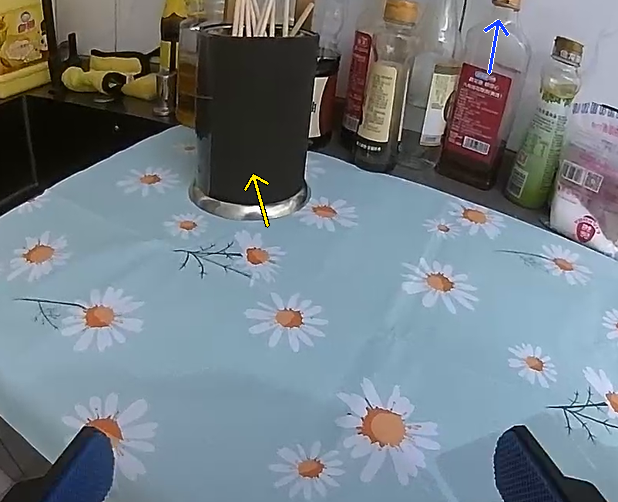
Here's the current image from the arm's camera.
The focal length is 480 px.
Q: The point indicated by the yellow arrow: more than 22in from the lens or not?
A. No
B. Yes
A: A. No
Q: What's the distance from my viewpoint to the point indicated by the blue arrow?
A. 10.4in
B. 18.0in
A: B. 18.0in
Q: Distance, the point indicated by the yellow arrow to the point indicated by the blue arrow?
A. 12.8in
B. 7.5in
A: A. 12.8in
